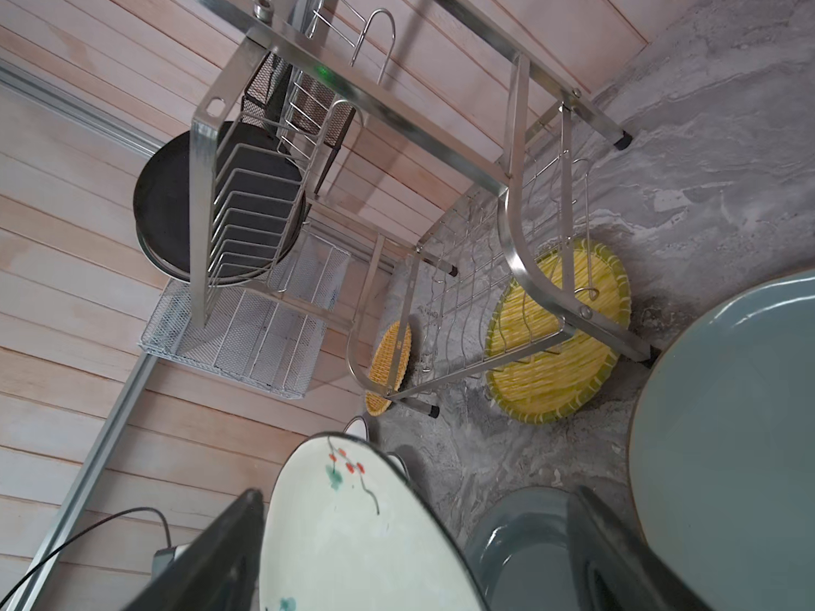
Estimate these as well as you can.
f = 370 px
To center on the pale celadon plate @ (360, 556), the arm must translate left.
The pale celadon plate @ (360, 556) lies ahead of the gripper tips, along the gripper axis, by 1.3 in.
